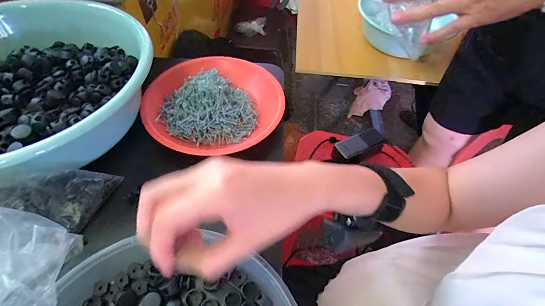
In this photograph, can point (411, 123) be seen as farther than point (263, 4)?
No

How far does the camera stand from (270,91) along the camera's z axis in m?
0.427

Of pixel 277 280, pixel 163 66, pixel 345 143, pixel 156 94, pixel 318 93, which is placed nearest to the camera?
pixel 277 280

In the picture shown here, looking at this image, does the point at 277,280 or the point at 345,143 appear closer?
the point at 277,280

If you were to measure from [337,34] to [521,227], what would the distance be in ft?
2.935

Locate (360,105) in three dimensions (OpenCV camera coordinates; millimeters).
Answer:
(341, -185, 1088)

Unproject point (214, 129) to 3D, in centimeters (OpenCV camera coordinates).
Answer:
(-7.9, -3.1, 38.2)

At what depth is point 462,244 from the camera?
36.5 cm

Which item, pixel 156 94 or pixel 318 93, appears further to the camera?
pixel 318 93

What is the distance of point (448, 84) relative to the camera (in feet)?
2.333

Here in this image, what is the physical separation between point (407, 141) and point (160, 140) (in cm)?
141.6

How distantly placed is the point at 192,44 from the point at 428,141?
756 mm

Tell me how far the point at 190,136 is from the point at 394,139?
1.339 metres

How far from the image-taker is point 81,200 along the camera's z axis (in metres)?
0.305

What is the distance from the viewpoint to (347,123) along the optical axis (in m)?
1.213

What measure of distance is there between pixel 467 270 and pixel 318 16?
96.6 centimetres

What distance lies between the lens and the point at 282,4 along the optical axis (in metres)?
1.803

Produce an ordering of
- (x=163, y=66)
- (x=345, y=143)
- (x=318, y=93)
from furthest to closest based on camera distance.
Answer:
(x=318, y=93) > (x=345, y=143) > (x=163, y=66)

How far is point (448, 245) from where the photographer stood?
37.5cm

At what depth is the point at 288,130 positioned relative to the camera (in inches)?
50.69

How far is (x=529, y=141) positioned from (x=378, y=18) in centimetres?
65.6

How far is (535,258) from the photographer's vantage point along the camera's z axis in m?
0.193

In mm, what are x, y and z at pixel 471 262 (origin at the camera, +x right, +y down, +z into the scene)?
(175, 97, 248)
